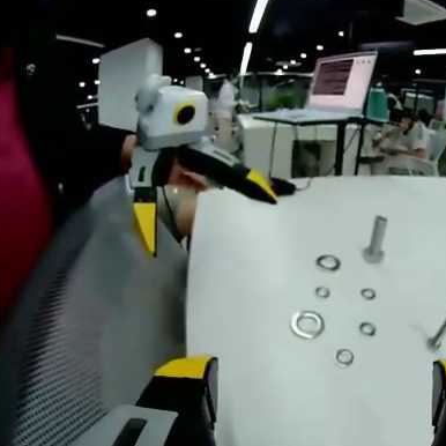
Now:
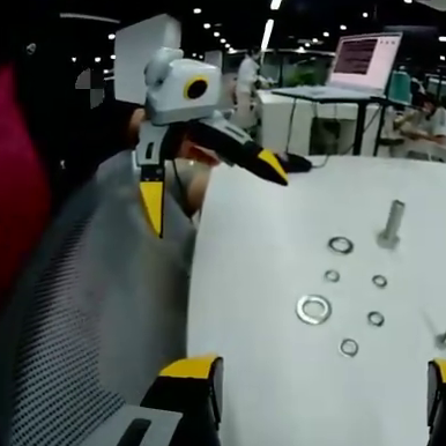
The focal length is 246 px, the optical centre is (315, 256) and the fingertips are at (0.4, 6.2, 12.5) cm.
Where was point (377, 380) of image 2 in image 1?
[373, 387]
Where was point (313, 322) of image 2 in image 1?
[307, 336]
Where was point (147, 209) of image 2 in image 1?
[141, 230]
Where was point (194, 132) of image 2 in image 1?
[184, 157]
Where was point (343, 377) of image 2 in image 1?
[339, 386]
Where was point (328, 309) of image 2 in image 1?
[321, 323]
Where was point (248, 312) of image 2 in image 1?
[244, 330]
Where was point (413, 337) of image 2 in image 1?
[406, 345]
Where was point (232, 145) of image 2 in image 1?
[221, 167]
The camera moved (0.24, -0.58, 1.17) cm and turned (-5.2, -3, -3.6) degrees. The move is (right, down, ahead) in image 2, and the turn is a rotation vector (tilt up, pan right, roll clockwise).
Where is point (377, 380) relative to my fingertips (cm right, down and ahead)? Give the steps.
Match in image 1: (373, 387)
Lens distortion: too large to triangulate
Depth by eye ~ 19.2 cm
Right of the camera ~ 5.4 cm
Down from the camera ~ 11.0 cm
From the fingertips = (right, down, depth) - fingertips = (5.4, 11.0, 19.2) - (0.4, 6.2, 12.5) = (5.0, 4.8, 6.7) cm
Would closing now pinch that exact spot? no
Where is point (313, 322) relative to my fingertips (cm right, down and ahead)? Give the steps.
Match in image 1: (307, 336)
Lens distortion: too large to triangulate
Depth by eye ~ 23.5 cm
Right of the camera ~ -0.2 cm
Down from the camera ~ 6.5 cm
From the fingertips = (right, down, depth) - fingertips = (-0.2, 6.5, 23.5) - (0.4, 6.2, 12.5) = (-0.6, 0.3, 11.0) cm
Would closing now pinch that exact spot? no
